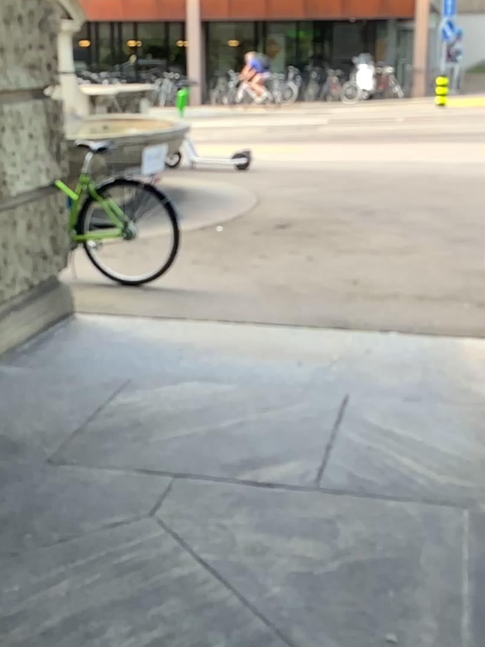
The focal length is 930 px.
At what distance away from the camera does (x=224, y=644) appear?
2404mm

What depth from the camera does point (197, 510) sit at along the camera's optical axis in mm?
3080

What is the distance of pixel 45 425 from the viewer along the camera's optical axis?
12.3 ft

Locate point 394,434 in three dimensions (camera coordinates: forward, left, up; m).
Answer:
(3.66, -0.59, -0.43)

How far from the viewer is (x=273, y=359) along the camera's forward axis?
4.58 metres

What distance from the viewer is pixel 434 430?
12.1 ft

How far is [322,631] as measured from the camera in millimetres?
2458

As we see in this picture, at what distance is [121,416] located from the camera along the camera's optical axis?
3.84m

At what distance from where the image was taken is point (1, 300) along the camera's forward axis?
15.1 feet

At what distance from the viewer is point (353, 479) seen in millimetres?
3296

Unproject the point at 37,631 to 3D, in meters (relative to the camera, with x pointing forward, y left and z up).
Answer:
(2.45, 0.53, -0.78)

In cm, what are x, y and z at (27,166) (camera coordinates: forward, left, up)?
(473, 110, 80)
